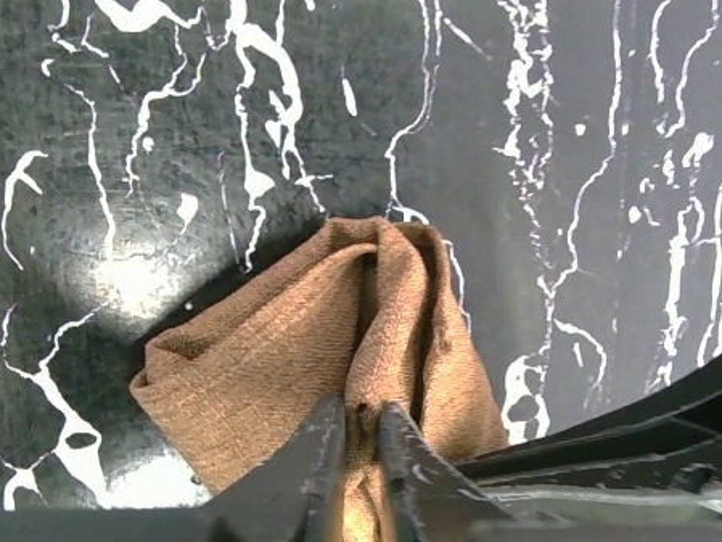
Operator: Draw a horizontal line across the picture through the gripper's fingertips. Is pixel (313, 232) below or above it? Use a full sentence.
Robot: In the picture, pixel (313, 232) is above the gripper's fingertips.
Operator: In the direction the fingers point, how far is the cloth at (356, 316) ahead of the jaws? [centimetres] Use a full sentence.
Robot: Ignoring sideways offset, the cloth at (356, 316) is ahead of the fingertips along the approach axis by 3.6 centimetres.
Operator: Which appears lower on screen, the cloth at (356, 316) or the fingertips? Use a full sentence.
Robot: The fingertips are lower in the picture.
